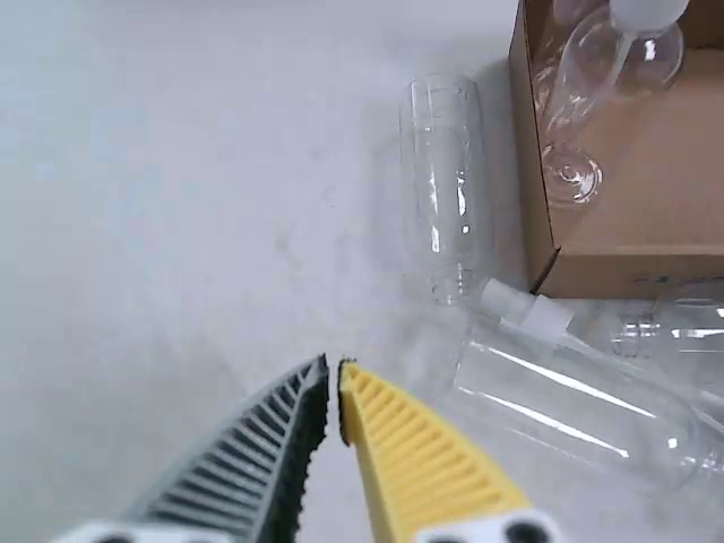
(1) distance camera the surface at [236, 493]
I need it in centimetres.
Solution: 8.5
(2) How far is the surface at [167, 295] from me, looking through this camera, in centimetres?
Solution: 25.3
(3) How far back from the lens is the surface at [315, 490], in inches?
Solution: 8.5
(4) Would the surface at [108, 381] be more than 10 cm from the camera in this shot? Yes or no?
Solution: yes
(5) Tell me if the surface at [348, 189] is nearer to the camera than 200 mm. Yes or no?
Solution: no
